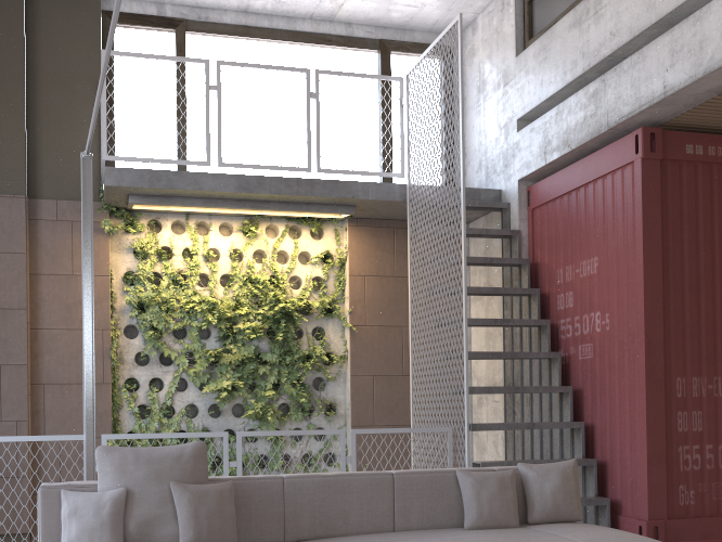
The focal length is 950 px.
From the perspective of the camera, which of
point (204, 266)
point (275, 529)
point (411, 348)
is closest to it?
point (275, 529)

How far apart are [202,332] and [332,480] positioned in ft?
15.2

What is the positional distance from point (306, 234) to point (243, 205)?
1.04m

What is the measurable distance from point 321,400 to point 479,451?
5.56 feet

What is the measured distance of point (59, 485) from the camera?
4712mm

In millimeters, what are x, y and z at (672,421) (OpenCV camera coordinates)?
(2309, 1106, 6921)

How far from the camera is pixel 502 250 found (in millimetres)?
9172

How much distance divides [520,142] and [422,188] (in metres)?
1.11

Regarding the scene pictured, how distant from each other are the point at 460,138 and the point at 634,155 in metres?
1.34

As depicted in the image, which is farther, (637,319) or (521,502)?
(637,319)

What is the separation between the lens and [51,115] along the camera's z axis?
9094 millimetres

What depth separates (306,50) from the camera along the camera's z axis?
10027mm

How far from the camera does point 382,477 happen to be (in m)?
5.16

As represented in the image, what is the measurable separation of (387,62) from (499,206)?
2.19 meters

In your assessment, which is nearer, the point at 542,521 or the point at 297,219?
the point at 542,521

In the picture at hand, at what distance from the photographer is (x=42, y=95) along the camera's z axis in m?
9.10

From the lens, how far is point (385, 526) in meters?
5.11

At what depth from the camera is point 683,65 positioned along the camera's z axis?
6504 mm

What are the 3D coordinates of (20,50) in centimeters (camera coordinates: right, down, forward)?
(-307, -196, 898)

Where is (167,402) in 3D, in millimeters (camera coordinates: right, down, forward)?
(-1856, 1261, 9062)

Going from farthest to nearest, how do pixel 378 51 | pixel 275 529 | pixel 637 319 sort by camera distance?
1. pixel 378 51
2. pixel 637 319
3. pixel 275 529

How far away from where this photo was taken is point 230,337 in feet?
30.5

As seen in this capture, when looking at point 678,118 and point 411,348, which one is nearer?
point 678,118
